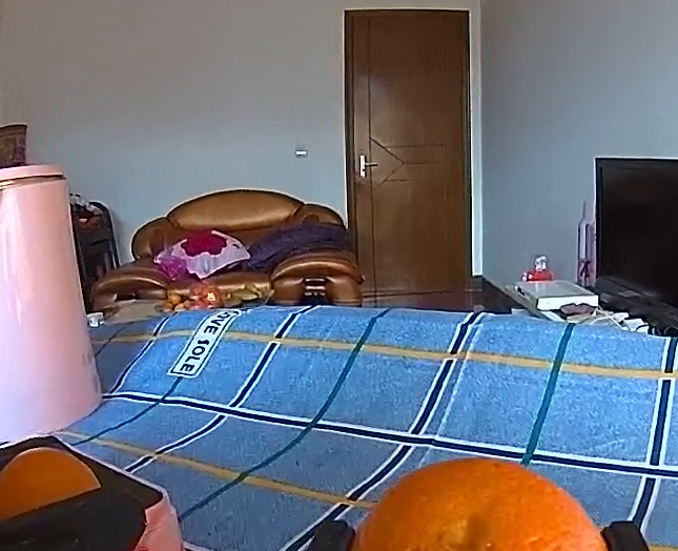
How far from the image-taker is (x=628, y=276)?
191.9 cm

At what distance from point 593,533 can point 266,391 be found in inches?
16.50

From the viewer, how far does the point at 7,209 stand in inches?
18.31

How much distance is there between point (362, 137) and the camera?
447.8 cm

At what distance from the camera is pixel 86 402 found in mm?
528

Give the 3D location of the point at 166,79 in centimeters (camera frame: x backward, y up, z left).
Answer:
(-427.9, 137.4, 123.7)

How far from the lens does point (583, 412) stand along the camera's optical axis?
385 mm

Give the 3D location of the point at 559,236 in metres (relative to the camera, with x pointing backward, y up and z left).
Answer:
(-3.018, 0.207, -1.062)

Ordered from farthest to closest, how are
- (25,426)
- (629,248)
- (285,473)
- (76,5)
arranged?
1. (76,5)
2. (629,248)
3. (25,426)
4. (285,473)

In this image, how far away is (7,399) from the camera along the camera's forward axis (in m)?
0.478

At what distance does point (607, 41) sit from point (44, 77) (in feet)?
12.276

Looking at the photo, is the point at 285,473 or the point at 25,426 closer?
the point at 285,473

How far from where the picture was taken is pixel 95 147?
14.152 feet

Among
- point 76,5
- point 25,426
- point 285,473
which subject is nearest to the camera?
point 285,473

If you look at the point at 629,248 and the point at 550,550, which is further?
the point at 629,248

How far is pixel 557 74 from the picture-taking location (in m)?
2.947

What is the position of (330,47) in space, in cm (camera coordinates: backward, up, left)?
(-434.4, 159.0, 11.0)

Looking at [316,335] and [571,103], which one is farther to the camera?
[571,103]

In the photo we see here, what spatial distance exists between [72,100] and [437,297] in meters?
3.019

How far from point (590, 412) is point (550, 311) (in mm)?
1789

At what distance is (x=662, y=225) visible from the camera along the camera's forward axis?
1.677 metres

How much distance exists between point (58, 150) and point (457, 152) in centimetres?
287.6

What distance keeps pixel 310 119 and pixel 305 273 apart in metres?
1.392
